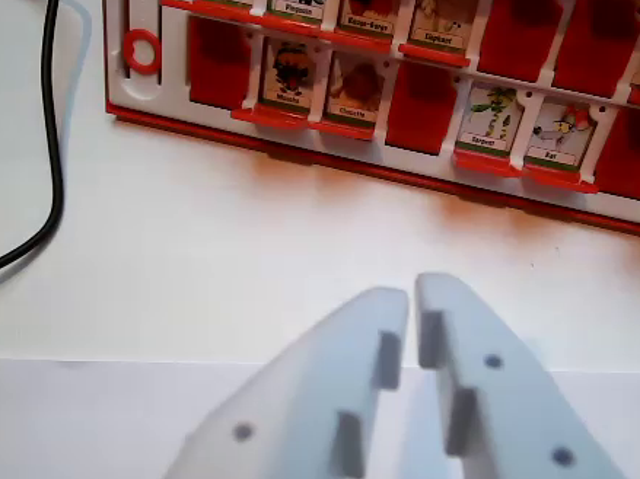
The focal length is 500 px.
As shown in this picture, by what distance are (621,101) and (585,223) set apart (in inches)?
2.33

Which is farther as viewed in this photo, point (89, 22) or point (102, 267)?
point (89, 22)

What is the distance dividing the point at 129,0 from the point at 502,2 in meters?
0.161

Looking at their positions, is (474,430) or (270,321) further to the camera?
(270,321)

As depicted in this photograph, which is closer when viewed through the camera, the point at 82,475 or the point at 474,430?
the point at 474,430

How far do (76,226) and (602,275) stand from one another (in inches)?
9.55

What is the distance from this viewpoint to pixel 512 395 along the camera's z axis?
70mm

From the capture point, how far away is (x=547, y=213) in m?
0.236

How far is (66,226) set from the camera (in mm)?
242

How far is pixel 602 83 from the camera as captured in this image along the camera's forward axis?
20.1cm

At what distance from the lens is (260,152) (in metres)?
0.255

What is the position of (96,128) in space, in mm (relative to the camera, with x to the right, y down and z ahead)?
(-111, -55, 262)

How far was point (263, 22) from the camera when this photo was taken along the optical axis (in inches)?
8.56

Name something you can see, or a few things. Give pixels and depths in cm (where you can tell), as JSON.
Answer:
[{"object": "game board", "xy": [442, 51], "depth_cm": 21.5}, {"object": "elephant card", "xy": [442, 8], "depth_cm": 20.8}, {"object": "black cable", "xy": [50, 125]}, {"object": "white table", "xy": [180, 286], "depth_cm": 22.9}]

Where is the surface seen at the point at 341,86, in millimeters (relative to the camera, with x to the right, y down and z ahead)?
(10, -71, 233)

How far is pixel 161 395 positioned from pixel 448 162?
159mm

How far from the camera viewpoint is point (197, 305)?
0.741ft

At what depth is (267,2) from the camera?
0.726ft
